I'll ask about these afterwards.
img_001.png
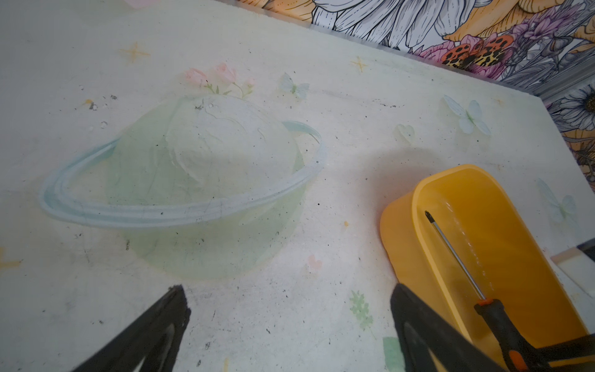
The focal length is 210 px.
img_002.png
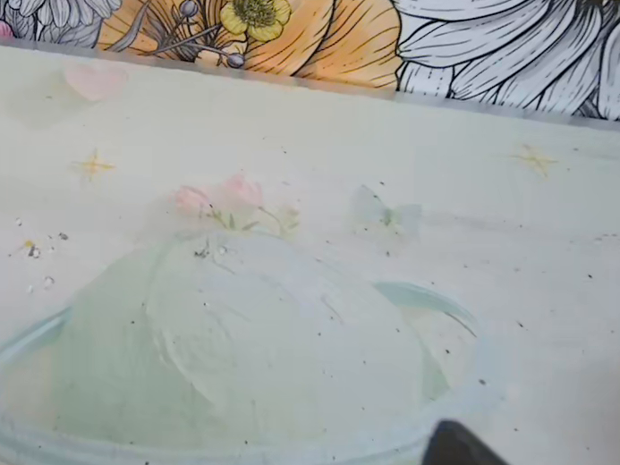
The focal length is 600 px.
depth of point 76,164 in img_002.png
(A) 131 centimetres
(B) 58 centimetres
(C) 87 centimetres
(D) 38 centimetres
(D)
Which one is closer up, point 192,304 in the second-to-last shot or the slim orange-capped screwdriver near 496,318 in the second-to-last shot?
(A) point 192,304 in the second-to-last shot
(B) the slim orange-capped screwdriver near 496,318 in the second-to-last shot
(A)
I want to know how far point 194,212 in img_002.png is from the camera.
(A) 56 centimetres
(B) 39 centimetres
(B)
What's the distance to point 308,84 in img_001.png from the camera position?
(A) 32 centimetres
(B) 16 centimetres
(A)
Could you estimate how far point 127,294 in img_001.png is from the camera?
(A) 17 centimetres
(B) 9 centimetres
(A)
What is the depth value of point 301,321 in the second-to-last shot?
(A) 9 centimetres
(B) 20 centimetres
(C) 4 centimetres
(B)
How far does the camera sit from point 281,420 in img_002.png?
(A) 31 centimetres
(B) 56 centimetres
(A)
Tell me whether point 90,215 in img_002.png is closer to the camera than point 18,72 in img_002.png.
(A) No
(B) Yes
(B)
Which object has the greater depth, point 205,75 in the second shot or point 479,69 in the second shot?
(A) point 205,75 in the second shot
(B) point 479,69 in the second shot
(B)
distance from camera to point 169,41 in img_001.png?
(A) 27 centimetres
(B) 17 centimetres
(A)
